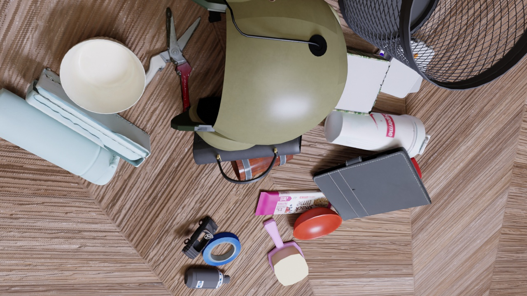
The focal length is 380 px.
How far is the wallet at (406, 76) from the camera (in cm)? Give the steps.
Edges: (418, 41), (395, 96)
Physical size across the view ≈ 12.1 cm
Size in the image = √((418 - 395)² + (96 - 41)²) = 60 px
Distance = focal length × physical size / size in the image = 380 × 12.1 / 60 = 76.6 cm
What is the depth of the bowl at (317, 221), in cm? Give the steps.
Edges: (292, 234), (341, 217)
Physical size across the view ≈ 12.3 cm
Size in the image = √((341 - 292)² + (234 - 217)²) = 52 px
Distance = focal length × physical size / size in the image = 380 × 12.3 / 52 = 89.9 cm
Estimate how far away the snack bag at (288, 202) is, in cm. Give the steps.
Edges: (257, 204), (328, 201)
Physical size across the view ≈ 16.7 cm
Size in the image = √((328 - 257)² + (204 - 201)²) = 71 px
Distance = focal length × physical size / size in the image = 380 × 16.7 / 71 = 89.4 cm
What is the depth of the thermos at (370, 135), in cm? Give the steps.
Edges: (324, 121), (428, 139)
Physical size across the view ≈ 22.0 cm
Size in the image = √((428 - 324)² + (139 - 121)²) = 106 px
Distance = focal length × physical size / size in the image = 380 × 22.0 / 106 = 78.9 cm
